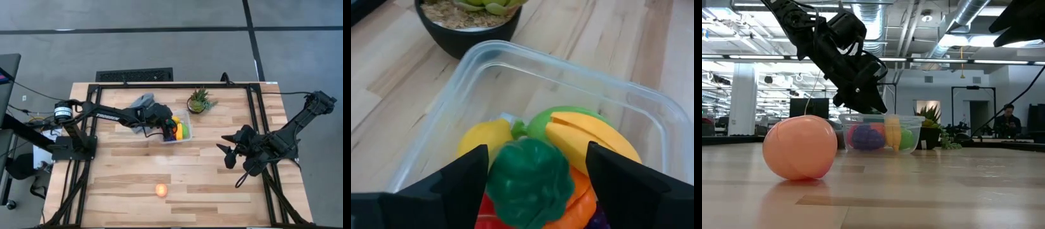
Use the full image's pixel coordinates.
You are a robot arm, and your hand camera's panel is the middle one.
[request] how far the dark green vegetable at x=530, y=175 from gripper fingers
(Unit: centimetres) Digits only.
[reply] 1.5
